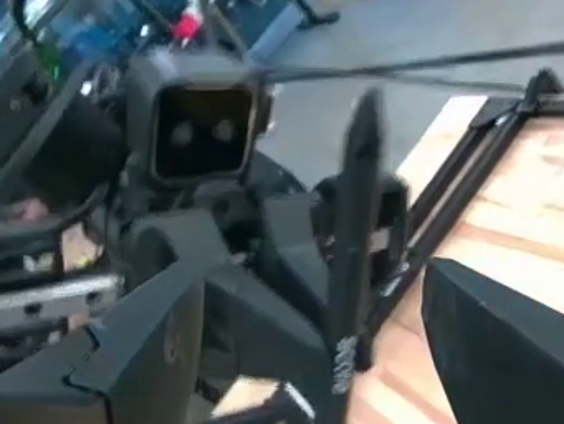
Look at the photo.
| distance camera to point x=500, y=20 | 2.657 m. |
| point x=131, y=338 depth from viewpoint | 0.071 m. |
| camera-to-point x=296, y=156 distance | 3.271 m. |
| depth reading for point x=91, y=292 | 0.183 m. |
